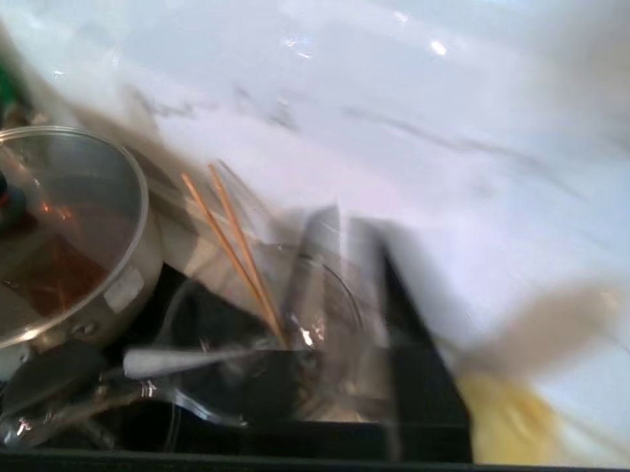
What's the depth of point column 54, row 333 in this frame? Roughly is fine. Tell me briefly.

The camera is separated from point column 54, row 333 by 0.34 m.

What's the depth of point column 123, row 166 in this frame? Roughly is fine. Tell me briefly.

The camera is separated from point column 123, row 166 by 0.43 m.

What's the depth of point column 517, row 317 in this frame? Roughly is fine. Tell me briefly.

The camera is separated from point column 517, row 317 by 0.34 m.

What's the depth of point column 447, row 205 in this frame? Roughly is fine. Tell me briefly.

The camera is separated from point column 447, row 205 by 0.30 m.

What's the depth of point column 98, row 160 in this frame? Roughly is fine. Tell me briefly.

The camera is separated from point column 98, row 160 by 0.45 m.

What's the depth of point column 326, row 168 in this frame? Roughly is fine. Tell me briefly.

The camera is separated from point column 326, row 168 by 0.35 m.

